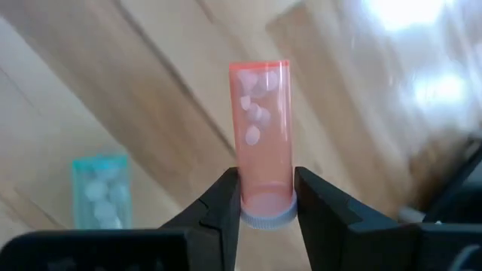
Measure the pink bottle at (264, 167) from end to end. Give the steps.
Physical size: about 6.4 cm
Edges: (258, 62), (268, 228)
Size in pixels = sqrt((268 - 258)^2 + (228 - 62)^2) = 166 px
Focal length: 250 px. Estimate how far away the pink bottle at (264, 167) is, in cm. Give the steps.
Depth = focal length * physical size / size in pixels = 250 * 6.4 / 166 = 9.6 cm
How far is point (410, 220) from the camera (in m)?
0.204
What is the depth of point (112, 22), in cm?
11.1
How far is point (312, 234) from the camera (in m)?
0.081
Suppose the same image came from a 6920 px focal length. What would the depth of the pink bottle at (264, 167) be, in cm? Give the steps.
Depth = focal length * physical size / size in pixels = 6920 * 6.4 / 166 = 266.8 cm
